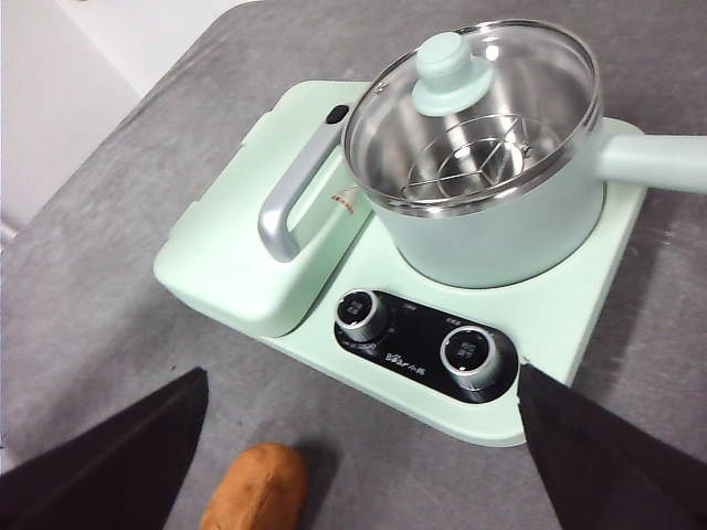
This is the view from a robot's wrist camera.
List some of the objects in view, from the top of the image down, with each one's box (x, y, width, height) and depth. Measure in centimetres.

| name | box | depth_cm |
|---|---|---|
| glass pot lid | [342, 20, 259, 196] | 32.9 |
| light green electric cooker | [155, 20, 552, 426] | 28.1 |
| brown potato | [200, 443, 107, 87] | 32.7 |

